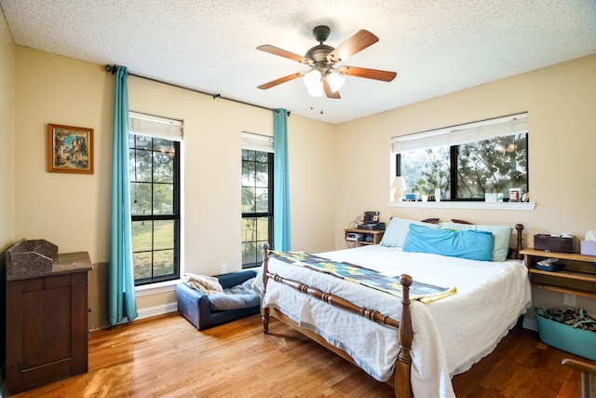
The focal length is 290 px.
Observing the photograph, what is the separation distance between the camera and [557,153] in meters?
2.78

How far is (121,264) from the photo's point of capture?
2.83 metres

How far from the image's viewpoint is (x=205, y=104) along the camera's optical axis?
3504 millimetres

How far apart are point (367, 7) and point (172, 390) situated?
2.90 metres

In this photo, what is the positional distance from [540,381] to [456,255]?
3.88ft

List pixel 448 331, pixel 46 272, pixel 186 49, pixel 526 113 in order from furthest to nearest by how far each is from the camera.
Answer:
pixel 526 113 > pixel 186 49 > pixel 46 272 > pixel 448 331

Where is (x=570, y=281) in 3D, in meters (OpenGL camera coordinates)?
(2.55, -0.78, -2.70)

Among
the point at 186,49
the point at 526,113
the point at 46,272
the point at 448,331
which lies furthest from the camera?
the point at 526,113

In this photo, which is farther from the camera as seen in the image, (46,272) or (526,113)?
(526,113)

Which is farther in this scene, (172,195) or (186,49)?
(172,195)

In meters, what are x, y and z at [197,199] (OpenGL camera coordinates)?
(-1.20, -0.01, -3.45)

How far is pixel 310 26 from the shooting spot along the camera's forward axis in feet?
7.07

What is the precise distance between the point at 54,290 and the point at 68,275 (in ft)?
0.40

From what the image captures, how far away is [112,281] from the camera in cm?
278

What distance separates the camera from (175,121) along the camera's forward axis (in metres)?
3.31

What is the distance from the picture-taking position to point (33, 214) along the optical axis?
2.54 meters

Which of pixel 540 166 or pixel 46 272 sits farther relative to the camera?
pixel 540 166

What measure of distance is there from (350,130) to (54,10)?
3.72 meters

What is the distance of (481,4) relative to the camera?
1.92m

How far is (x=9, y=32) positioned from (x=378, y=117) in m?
4.00

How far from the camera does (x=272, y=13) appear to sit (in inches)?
79.1

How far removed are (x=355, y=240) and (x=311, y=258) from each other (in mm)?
1626

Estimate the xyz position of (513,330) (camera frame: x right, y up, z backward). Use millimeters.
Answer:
(2157, -1314, -2885)
